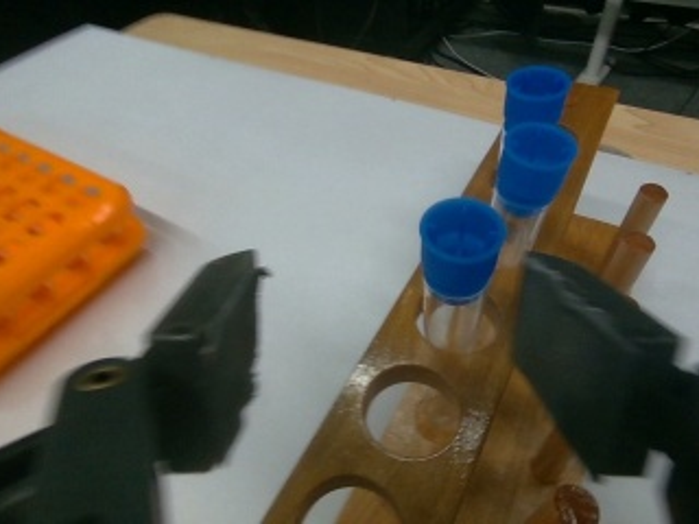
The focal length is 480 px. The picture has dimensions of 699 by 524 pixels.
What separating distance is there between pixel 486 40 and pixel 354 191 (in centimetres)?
176.5

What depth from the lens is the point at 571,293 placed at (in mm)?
78

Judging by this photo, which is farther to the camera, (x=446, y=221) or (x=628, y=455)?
(x=446, y=221)

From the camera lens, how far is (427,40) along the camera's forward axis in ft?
5.544

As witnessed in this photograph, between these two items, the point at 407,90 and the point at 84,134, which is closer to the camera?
the point at 84,134

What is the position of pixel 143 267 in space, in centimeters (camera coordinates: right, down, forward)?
(-11.9, 0.3, 27.0)

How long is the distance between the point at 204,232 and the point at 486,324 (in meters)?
0.207

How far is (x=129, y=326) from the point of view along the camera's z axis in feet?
0.793

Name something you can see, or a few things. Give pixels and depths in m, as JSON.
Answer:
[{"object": "wooden rack", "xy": [424, 426], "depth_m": 0.180}]

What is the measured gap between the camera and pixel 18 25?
1.018 m

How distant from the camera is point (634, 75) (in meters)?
1.532

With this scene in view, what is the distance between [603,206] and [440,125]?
123 millimetres

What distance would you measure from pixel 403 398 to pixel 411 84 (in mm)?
316

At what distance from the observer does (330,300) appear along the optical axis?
9.55 inches

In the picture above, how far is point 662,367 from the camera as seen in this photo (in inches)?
2.53

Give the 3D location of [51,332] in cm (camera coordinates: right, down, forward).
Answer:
(-15.5, 3.7, 24.3)

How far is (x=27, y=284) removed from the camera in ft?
0.689
